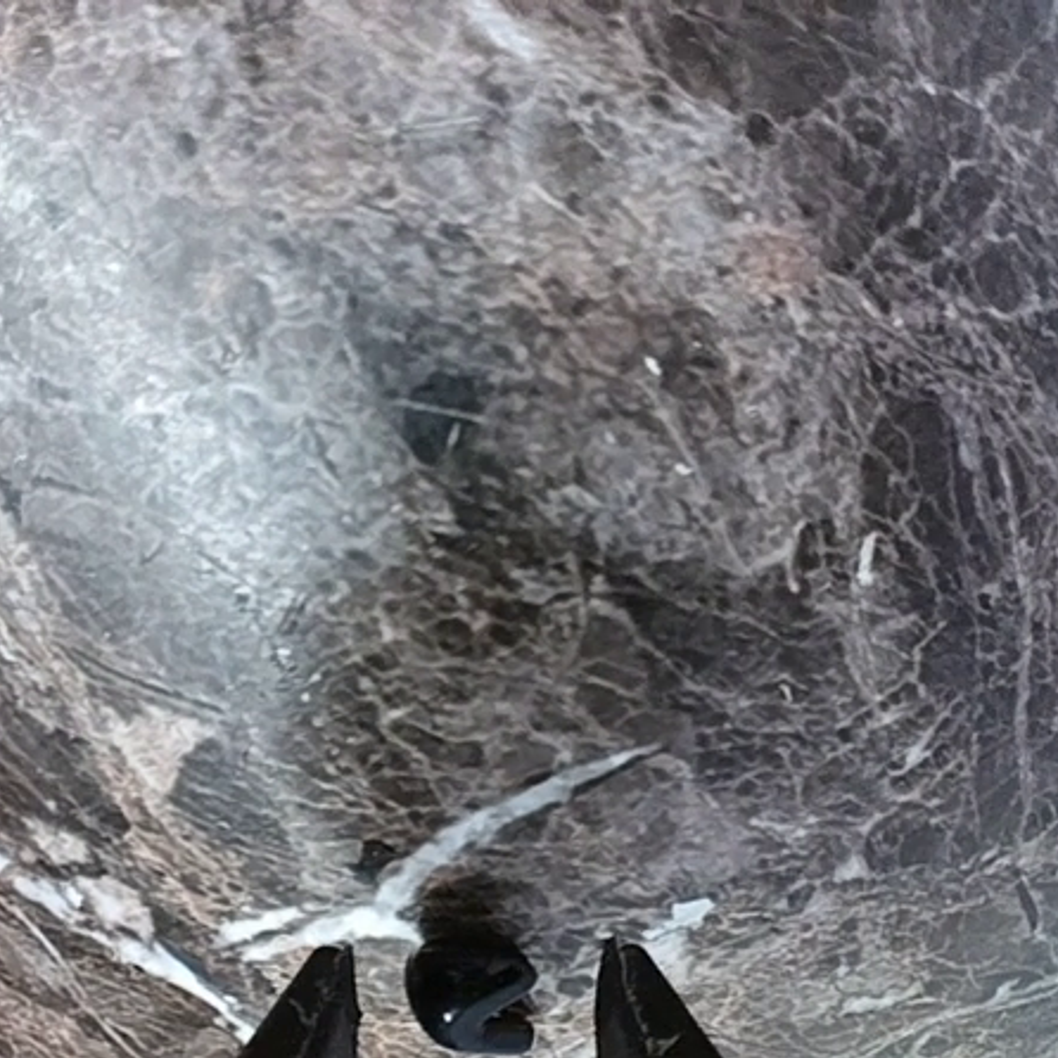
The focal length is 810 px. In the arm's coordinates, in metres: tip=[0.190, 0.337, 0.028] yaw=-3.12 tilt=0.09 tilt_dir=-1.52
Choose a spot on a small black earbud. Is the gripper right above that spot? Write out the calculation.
Small black earbud: pixel (473, 997)
Going straight down, the gripper lands at: (476, 945)
Error right in the picture ≈ 0.000 m
Error up in the picture ≈ -0.006 m
Picture right, in the arm's axes = (cos(yaw), sin(yaw)) = (cos(-3.12), sin(-3.12)) = (-1.000, -0.022)
Picture up, in the arm's axes = (-sin(yaw), cos(yaw)) = (0.022, -1.000)
Move = error right × picture right + error up × picture up = 0.000 × (-1.000, -0.022) + (-0.006) × (0.022, -1.000) = (0.000, 0.006) m
Goal = tip + move = (0.190, 0.337) + (0.000, 0.006) = (0.190, 0.343) m
Distance to move = √(0.000² + 0.006²) = 0.006 m
Lined up (within 0.02 m)? 0.006 < 0.02, so yes
